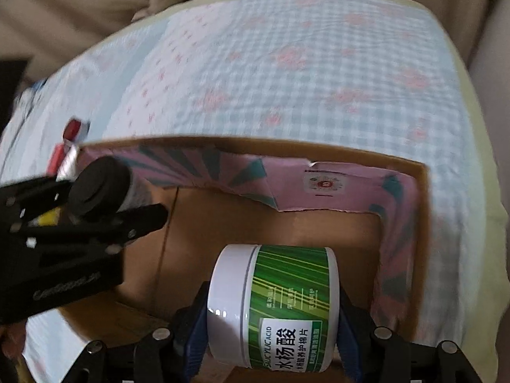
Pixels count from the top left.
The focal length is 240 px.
Input: 0.7in of clearance, enough for the green label at (289, 297)?
Output: no
